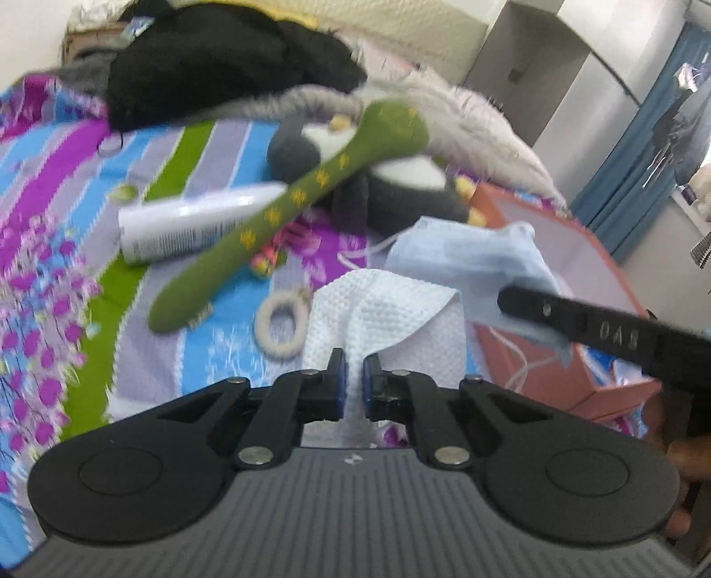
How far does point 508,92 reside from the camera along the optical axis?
1.90 meters

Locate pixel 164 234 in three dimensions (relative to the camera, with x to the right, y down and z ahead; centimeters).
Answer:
(-19.7, -4.7, 30.3)

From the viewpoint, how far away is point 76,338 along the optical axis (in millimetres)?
210

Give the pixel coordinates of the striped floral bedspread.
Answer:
(53, 276)

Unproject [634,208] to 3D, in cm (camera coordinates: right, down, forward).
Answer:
(198.2, -50.5, 169.2)

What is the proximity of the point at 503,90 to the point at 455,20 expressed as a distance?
639 mm

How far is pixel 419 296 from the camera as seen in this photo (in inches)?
6.73

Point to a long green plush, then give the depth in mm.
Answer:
(284, 204), 341 mm

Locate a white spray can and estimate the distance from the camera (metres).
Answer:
(191, 226), 0.318 metres

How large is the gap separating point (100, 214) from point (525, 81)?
244.7 cm

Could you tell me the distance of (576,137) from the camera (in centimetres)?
172.7

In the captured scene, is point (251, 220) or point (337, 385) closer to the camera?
point (337, 385)

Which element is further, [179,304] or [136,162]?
[136,162]

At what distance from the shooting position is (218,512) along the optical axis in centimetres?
4.2

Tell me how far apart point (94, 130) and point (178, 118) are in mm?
166

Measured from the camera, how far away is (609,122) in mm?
1626

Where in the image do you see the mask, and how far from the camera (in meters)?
(471,258), 0.223 meters

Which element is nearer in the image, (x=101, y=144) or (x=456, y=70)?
(x=101, y=144)

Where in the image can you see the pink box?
(590, 373)

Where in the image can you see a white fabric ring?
[280, 327]

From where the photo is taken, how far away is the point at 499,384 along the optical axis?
0.35 metres

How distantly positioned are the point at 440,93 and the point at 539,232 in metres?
0.77

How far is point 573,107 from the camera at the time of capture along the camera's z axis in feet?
5.08
